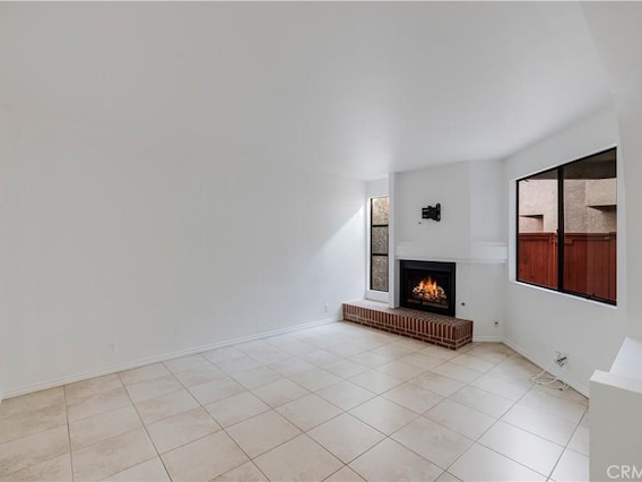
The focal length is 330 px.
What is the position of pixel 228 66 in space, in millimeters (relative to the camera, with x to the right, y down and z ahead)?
(-627, -1193, 2272)

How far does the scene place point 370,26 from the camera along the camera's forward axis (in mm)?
1818

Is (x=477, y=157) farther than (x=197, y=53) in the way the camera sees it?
Yes

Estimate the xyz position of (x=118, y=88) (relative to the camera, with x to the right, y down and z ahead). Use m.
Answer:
(-1.61, -1.21, 2.67)

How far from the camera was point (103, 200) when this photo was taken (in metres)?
3.70

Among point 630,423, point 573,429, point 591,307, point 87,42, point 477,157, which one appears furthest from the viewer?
point 477,157

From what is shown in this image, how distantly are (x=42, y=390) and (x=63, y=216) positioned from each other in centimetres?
173

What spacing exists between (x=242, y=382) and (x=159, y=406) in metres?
0.79

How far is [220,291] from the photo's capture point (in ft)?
15.0

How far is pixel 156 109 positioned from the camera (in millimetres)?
3089

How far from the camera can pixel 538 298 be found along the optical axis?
390cm

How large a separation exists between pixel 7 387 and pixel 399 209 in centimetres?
542

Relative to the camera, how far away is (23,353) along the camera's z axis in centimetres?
325

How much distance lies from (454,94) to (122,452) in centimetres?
366

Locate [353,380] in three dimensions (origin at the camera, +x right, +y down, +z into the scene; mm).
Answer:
(346, 1484, 3506)

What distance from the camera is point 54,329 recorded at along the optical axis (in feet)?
11.2

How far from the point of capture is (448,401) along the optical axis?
3.02 m

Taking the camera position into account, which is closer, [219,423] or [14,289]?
[219,423]

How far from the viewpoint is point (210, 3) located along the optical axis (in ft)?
5.43

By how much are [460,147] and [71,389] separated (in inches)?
199

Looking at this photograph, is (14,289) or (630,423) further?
(14,289)

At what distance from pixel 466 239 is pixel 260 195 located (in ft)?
10.3

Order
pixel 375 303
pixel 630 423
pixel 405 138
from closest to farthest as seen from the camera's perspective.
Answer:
pixel 630 423 → pixel 405 138 → pixel 375 303
